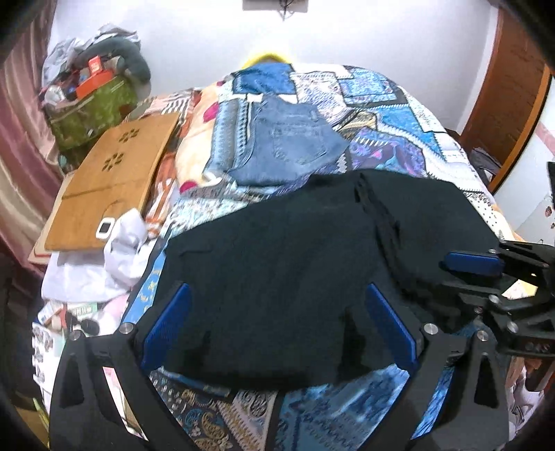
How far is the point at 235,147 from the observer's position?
1.511 ft

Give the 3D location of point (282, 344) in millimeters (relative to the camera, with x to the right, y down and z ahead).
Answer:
(3, 95, 151)

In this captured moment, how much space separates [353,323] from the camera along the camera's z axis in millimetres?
148

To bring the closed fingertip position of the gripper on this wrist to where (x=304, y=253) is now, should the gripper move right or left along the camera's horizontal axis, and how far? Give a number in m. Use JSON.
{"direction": "right", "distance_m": 0.026}

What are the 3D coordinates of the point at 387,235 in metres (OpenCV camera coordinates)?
(0.109, 0.012, 0.195)

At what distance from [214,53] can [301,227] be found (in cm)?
147.0

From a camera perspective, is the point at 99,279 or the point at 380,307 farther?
the point at 99,279

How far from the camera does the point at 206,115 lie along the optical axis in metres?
0.530

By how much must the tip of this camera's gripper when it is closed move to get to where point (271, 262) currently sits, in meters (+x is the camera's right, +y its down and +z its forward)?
(-0.006, 0.003, 0.080)

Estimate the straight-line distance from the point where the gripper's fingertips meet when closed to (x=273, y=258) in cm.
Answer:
8.3

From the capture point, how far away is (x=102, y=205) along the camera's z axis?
354mm

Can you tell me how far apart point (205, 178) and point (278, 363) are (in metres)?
0.312

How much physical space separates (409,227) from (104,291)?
54.4 centimetres

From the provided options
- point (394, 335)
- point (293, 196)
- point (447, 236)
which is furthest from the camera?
point (293, 196)

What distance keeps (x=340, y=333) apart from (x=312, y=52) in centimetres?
160.5

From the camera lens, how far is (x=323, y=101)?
0.589 m

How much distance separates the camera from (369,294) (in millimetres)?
103

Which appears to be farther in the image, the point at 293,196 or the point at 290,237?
the point at 293,196

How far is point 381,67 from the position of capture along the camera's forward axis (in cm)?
118.9

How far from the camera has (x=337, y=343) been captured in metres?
0.141

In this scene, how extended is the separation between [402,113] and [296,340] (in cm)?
71.2

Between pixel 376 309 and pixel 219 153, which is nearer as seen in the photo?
pixel 376 309

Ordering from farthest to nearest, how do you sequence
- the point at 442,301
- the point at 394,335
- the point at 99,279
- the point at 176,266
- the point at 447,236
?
the point at 99,279 > the point at 176,266 > the point at 447,236 > the point at 442,301 > the point at 394,335

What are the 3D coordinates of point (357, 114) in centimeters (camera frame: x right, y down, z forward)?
(19.5, -27.1, 45.3)

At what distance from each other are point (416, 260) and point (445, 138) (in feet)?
1.848

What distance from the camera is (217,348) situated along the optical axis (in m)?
0.161

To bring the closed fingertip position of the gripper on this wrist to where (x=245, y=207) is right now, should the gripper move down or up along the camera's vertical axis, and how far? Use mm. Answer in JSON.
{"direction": "up", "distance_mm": 56}
